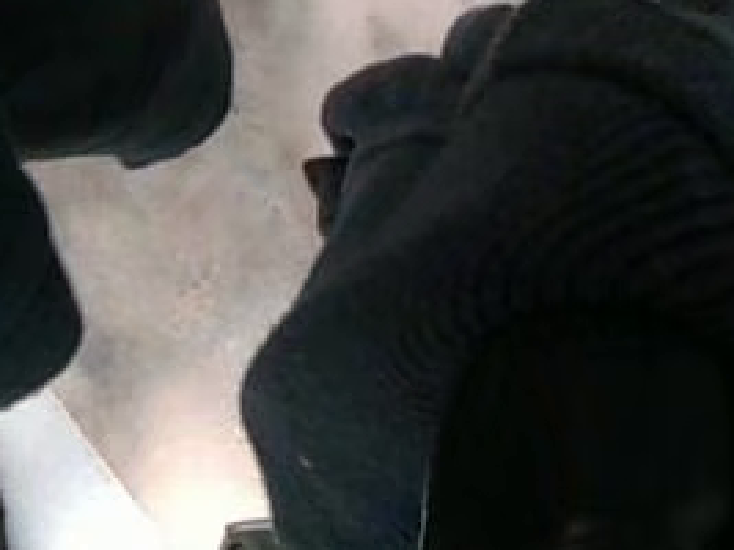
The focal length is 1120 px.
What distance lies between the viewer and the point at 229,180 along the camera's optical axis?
2.127ft

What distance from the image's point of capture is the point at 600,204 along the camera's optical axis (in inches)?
2.31

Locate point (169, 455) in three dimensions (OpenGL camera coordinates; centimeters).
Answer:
(-10.9, -10.0, -66.9)

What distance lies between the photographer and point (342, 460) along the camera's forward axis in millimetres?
75

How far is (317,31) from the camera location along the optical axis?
0.63 m

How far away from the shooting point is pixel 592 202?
2.32 inches

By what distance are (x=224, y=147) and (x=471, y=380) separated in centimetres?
59.8

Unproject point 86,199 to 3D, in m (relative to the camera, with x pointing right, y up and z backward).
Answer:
(-0.156, 0.045, -0.659)

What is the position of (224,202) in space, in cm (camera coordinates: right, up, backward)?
(-7.9, 4.3, -65.0)

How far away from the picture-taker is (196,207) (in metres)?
0.65

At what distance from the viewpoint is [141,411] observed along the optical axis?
0.67m

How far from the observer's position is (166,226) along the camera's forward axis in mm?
655

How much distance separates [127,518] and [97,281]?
0.442ft

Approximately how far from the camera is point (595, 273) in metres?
0.06
